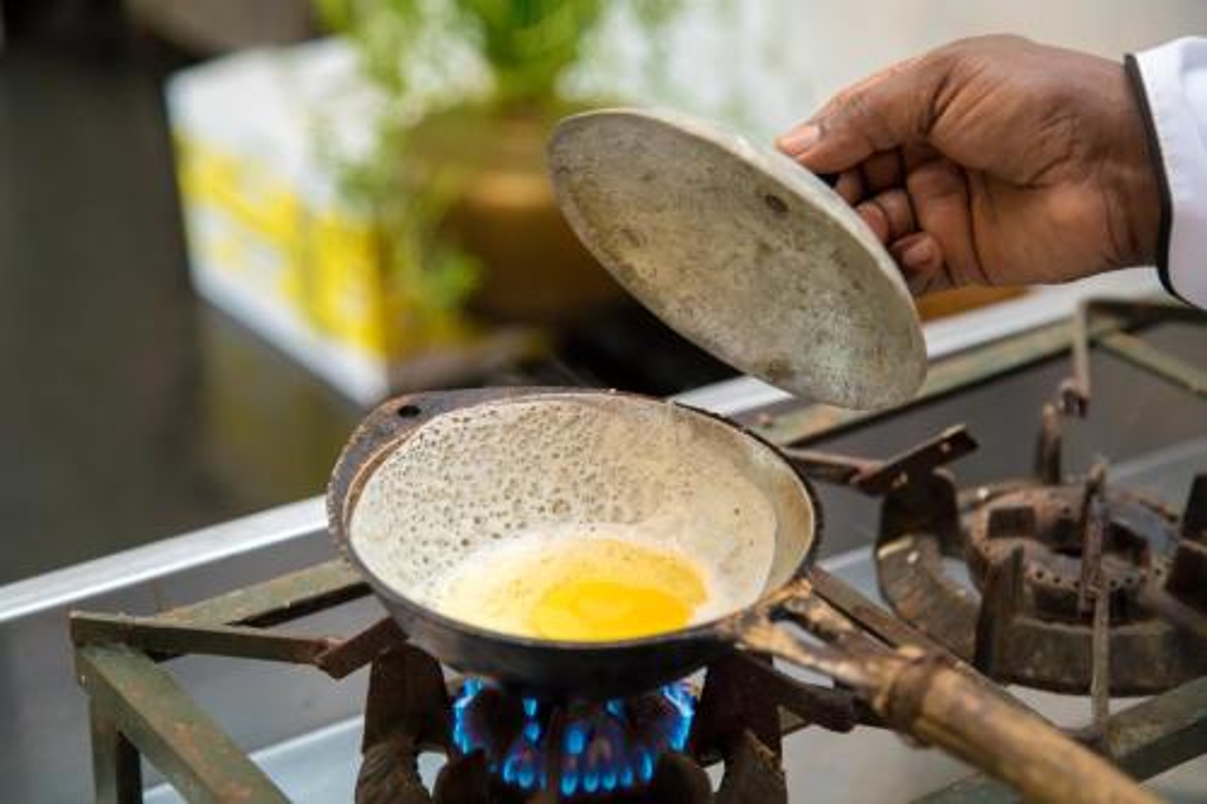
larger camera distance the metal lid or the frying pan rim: metal lid
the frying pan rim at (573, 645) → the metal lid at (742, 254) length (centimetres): 18.3
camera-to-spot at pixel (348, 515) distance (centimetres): 89.3
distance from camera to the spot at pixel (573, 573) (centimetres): 95.0
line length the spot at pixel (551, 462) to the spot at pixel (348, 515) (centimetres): 9.8
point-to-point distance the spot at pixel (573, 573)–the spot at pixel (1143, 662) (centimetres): 23.0
